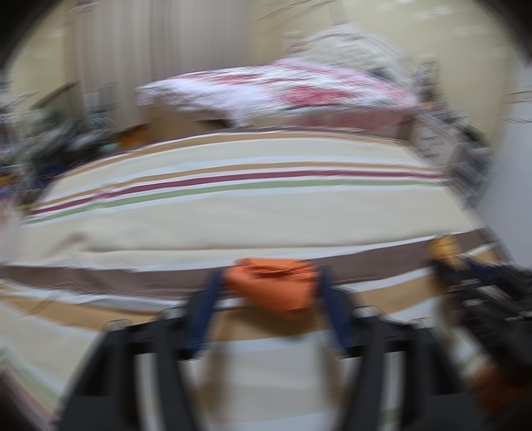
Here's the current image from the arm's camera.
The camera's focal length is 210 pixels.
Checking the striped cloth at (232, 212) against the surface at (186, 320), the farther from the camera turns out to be the striped cloth at (232, 212).
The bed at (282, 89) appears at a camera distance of 0.545 metres.
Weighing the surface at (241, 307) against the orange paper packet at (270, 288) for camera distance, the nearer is the orange paper packet at (270, 288).
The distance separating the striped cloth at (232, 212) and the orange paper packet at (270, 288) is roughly 0.100 metres.
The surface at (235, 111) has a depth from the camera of 0.465 metres.
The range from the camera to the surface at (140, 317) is 0.115 metres.
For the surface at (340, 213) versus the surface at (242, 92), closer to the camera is the surface at (340, 213).
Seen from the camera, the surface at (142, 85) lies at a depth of 1.676 metres.
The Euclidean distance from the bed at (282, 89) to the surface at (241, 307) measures 0.636 metres.
